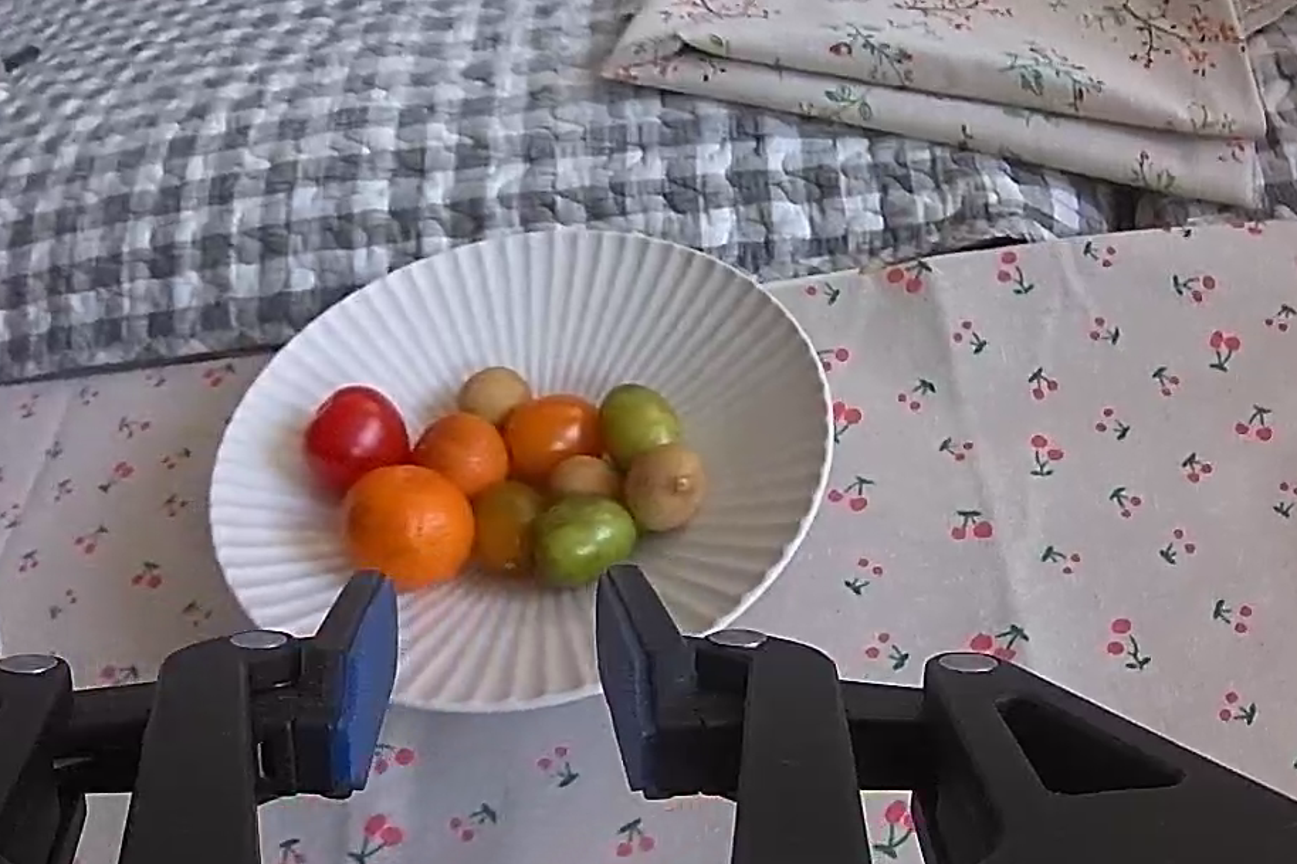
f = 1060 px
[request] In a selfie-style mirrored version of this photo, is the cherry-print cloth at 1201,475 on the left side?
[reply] Yes
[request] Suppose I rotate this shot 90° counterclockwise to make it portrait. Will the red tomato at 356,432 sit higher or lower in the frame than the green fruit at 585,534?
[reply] Lower
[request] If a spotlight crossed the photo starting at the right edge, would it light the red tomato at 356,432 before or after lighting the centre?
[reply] After
